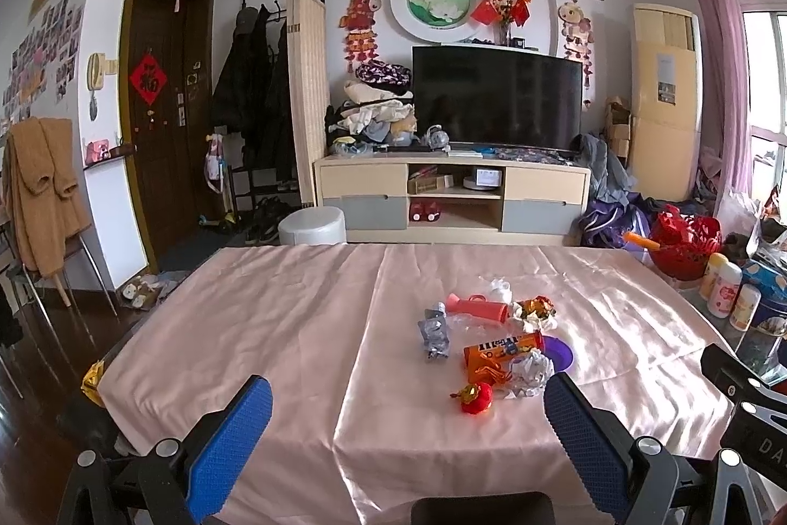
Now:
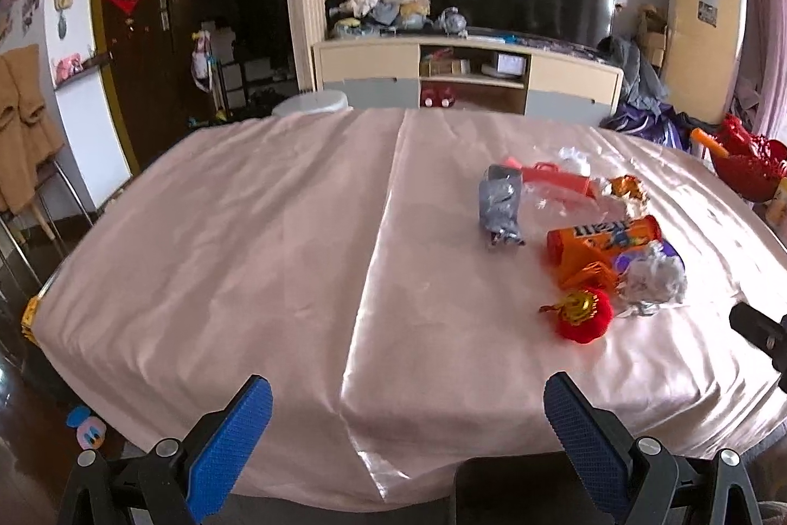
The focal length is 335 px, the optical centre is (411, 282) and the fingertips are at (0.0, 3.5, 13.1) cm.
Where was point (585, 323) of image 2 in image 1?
[472, 403]
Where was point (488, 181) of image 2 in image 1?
[425, 320]
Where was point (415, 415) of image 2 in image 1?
[373, 451]
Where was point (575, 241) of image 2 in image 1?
[477, 354]
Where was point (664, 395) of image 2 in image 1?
[534, 444]
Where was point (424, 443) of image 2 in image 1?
[382, 473]
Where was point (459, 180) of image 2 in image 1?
[415, 311]
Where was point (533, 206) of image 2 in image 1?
[460, 330]
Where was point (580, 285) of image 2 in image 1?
[479, 381]
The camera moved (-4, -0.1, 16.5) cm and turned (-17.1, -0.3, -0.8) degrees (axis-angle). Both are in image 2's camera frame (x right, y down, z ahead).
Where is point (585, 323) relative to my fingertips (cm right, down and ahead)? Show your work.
In image 1: (472, 403)
Lens distortion: too large to triangulate
Estimated depth: about 17.8 cm
Right of the camera: about 10.3 cm
Down from the camera: about 2.4 cm
Offset = (right, down, depth) - fingertips = (10.3, 2.4, 17.8) - (0.0, 3.5, 13.1) = (10.3, -1.1, 4.7) cm
Would the fingertips close on that exact spot? no
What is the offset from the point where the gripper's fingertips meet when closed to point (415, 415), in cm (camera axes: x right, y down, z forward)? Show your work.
In image 1: (373, 451)
Lens distortion: too large to triangulate
Estimated depth: about 16.7 cm
Right of the camera: about 0.2 cm
Down from the camera: about 7.0 cm
Offset = (right, down, depth) - fingertips = (0.2, 7.0, 16.7) - (0.0, 3.5, 13.1) = (0.2, 3.5, 3.6) cm
Would the fingertips close on that exact spot? no
